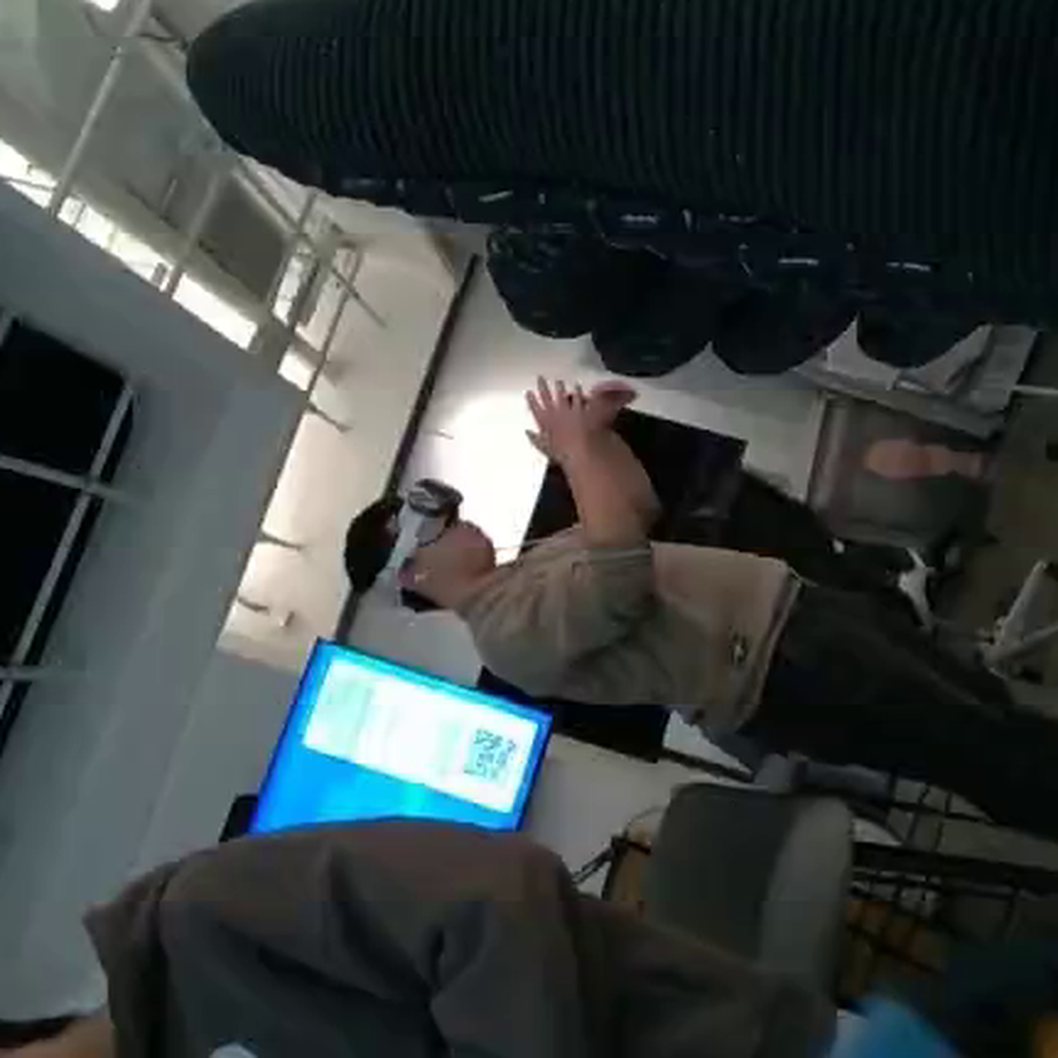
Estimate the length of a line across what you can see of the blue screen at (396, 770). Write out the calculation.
Real span ≈ 77.2 cm
Opposite edges: (282, 732), (521, 812)
Span in the image = √((521 - 282)² + (812 - 732)²) = 252 px
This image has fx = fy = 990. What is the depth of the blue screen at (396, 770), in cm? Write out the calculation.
Distance = focal length · real span / span in the image = 990 · 77.2 / 252 = 303.3 cm
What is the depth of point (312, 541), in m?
4.249
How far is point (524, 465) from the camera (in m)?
4.305
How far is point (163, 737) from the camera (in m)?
3.303
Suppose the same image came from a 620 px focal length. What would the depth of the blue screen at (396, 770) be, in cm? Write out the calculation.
Distance = focal length · real span / span in the image = 620 · 77.2 / 252 = 189.9 cm
